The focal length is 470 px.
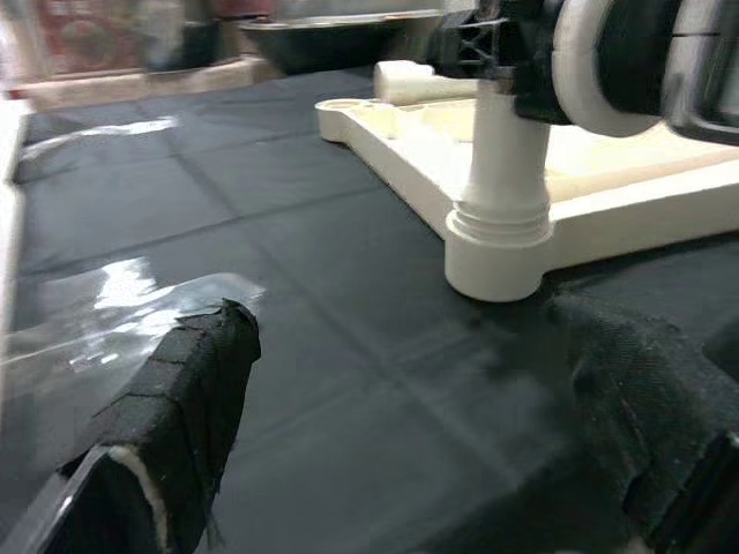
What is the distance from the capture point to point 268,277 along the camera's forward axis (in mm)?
262

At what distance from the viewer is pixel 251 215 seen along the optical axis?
33.9 centimetres

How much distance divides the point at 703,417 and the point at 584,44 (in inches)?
5.28

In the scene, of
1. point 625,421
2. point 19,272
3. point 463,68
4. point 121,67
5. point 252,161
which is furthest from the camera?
point 121,67

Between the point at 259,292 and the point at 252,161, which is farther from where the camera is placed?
the point at 252,161

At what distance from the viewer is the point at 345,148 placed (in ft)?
1.551

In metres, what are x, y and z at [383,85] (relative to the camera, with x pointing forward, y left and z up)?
(0.484, -0.018, 0.196)

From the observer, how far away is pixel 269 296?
246mm

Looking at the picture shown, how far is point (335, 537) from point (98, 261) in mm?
232

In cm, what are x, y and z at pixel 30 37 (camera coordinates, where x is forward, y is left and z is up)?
(75.9, 53.5, 38.4)

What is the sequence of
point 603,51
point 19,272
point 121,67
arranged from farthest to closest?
1. point 121,67
2. point 19,272
3. point 603,51

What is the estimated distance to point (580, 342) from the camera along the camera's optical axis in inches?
3.59

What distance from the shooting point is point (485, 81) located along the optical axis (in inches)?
8.17

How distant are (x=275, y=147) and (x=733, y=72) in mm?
420

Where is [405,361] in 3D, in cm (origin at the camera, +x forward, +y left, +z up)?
(19.9, -1.6, -3.6)

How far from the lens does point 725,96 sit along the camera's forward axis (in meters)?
0.128

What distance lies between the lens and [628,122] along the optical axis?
17.1 cm

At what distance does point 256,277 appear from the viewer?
26.2 cm

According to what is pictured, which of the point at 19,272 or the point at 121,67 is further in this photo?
the point at 121,67

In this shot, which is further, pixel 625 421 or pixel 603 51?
pixel 603 51

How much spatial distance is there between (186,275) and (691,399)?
251 millimetres

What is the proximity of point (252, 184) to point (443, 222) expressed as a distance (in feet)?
0.612

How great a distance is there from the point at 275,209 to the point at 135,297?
127mm
